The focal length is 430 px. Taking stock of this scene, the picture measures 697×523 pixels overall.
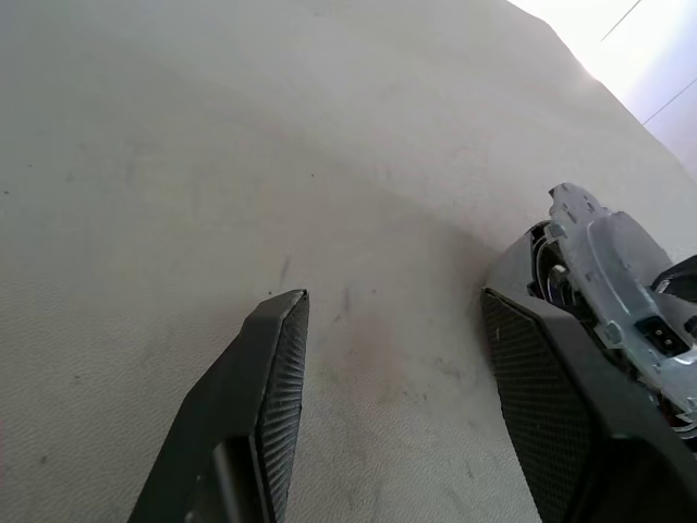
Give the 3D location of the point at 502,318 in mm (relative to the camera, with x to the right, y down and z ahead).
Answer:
(34, 11, 93)

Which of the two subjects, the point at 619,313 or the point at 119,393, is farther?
the point at 619,313

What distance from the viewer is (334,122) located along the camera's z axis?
19.3 cm

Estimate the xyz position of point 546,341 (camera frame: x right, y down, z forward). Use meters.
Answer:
(0.033, 0.012, 0.071)

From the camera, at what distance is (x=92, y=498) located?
81mm

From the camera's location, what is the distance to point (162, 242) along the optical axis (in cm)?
12.0

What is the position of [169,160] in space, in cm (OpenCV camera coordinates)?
(-5.7, -3.5, 13.9)

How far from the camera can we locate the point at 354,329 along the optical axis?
0.129 meters

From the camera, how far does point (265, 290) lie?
124mm

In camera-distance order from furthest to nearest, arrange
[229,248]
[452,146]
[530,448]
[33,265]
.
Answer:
[452,146], [229,248], [33,265], [530,448]

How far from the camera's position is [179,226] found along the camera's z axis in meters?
0.126

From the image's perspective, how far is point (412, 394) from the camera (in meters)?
0.125

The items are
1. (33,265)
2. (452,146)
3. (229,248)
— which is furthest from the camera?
(452,146)

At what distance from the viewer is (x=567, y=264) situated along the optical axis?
5.49 inches

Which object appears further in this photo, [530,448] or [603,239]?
[603,239]

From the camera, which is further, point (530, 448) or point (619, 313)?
point (619, 313)

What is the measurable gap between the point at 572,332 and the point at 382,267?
83 millimetres

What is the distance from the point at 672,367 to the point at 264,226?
0.126m

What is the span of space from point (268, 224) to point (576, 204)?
0.111m

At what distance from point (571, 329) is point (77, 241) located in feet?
0.376

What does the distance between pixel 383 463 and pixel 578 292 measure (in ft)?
0.272

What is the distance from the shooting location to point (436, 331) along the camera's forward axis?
14.5 centimetres

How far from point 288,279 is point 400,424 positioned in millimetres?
52
